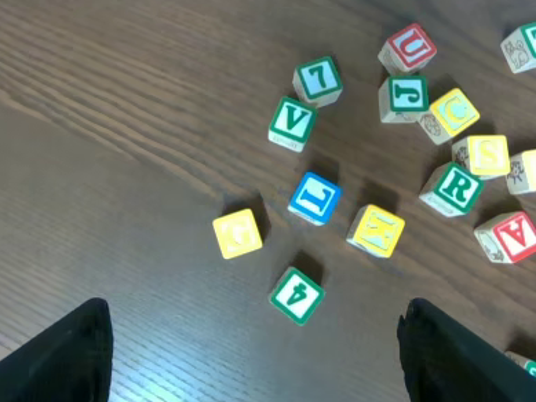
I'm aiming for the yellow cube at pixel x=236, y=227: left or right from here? left
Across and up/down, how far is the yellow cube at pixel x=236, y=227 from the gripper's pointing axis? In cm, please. left by 1.2 cm, down by 11.4 cm
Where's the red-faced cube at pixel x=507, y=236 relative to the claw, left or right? right
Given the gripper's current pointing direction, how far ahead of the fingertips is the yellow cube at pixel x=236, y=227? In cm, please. 20.6 cm
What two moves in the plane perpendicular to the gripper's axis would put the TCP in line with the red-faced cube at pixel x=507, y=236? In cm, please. right by 18.8 cm, down by 11.7 cm
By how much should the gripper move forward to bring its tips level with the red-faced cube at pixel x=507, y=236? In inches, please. 7.9 in
